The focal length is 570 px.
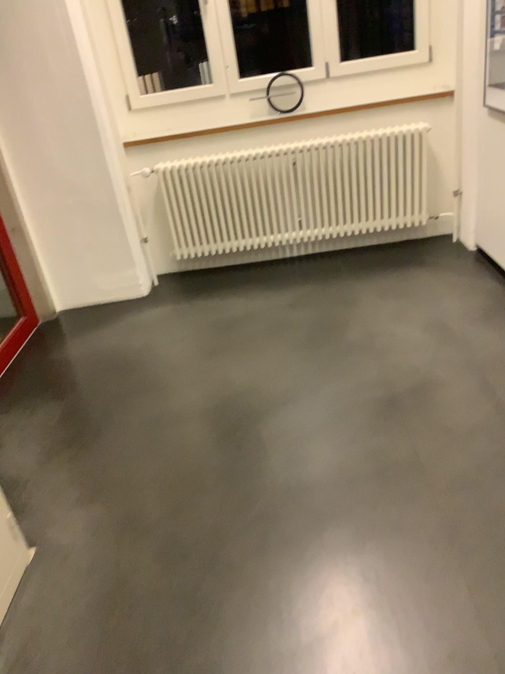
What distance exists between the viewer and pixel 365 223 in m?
3.58

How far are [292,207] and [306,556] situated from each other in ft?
7.80

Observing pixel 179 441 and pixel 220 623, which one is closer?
pixel 220 623

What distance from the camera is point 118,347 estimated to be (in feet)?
9.89

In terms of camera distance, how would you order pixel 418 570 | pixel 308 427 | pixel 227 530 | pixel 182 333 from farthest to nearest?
pixel 182 333
pixel 308 427
pixel 227 530
pixel 418 570

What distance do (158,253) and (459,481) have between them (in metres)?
2.46

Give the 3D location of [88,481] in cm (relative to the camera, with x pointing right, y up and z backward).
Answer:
(-60, -53, -209)

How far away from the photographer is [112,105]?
339cm

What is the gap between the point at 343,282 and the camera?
3327 mm

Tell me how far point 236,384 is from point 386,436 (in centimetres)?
74

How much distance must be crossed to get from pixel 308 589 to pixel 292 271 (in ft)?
7.55

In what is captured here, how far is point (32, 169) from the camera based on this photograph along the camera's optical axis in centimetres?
313

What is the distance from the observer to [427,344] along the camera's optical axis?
102 inches

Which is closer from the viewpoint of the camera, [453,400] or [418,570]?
[418,570]

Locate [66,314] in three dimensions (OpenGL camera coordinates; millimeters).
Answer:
(-1137, 135, -3476)

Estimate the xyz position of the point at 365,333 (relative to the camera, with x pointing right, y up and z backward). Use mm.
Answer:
(547, 16, -2757)

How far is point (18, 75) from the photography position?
291cm

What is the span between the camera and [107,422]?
242 cm

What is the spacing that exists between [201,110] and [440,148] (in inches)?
58.9

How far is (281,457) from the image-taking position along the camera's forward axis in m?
2.07

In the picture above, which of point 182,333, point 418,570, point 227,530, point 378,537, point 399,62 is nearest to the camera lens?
point 418,570

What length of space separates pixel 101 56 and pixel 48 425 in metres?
2.12

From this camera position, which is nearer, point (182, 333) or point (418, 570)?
point (418, 570)
